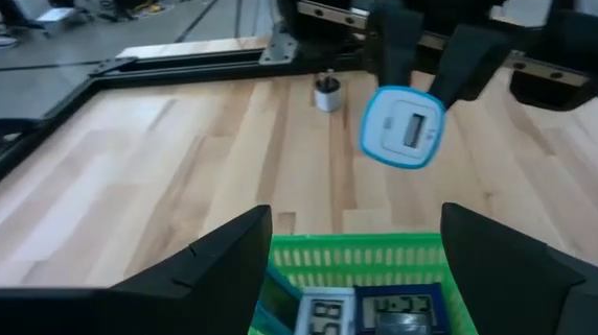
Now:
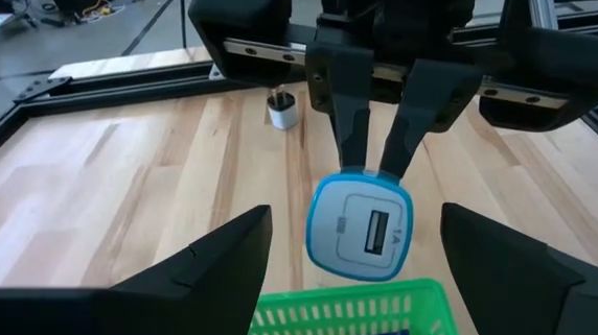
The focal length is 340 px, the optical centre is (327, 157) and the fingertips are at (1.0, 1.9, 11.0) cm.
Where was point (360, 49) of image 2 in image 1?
[412, 12]
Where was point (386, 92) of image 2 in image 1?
[427, 61]
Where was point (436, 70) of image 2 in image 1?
[473, 33]
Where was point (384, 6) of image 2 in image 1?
out of view
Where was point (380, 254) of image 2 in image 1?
[415, 147]
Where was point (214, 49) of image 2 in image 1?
[290, 9]
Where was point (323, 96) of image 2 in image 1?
[375, 55]
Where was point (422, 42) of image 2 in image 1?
[465, 14]
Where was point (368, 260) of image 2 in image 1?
[406, 151]
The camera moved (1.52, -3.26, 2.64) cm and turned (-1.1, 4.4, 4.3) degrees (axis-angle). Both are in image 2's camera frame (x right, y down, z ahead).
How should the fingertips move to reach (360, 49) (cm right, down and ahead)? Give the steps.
Match in image 1: (412, 12)
Lens distortion: small
With the camera's turn undone = (412, 12) rotated by (1.1, -4.4, -4.3) degrees = (374, 1)
Shift in y = 1 − 49 = -48 px
Pixels from centre = 1 − 157 = -156 px
Depth = (focal length × move down − pixels from centre × move ahead) ÷ shift = (340 × (-3.26) − (-156) × 2.64) ÷ (-48) = (-1108.4 − (-411.84)) ÷ (-48) = -696.56 ÷ (-48) = 14.5 cm
Right of the camera = (x − centre x) × depth ÷ focal length = (360 − 327) × 14.5 ÷ 340 = 1.4 cm
Down from the camera = (y − centre y) × depth ÷ focal length = (49 − 157) × 14.5 ÷ 340 = -4.6 cm
From the fingertips = (right, down, depth) − fingertips = (1.4, -4.6, 14.5) − (1.0, 1.9, 11.0) = (0.4, -6.5, 3.5) cm
Is that point where the fingertips would close? no
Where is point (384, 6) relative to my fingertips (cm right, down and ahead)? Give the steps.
Match in image 1: out of view, so can't triangulate
Depth by eye ≈ 14.9 cm
Right of the camera = (x − centre x) × depth ÷ focal length = (384 − 327) × 14.9 ÷ 340 = 2.5 cm
Down from the camera = (y − centre y) × depth ÷ focal length = (6 − 157) × 14.9 ÷ 340 = -6.6 cm
From the fingertips = (right, down, depth) − fingertips = (2.5, -6.6, 14.9) − (1.0, 1.9, 11.0) = (1.5, -8.5, 3.9) cm
Is that point where the fingertips would close? no
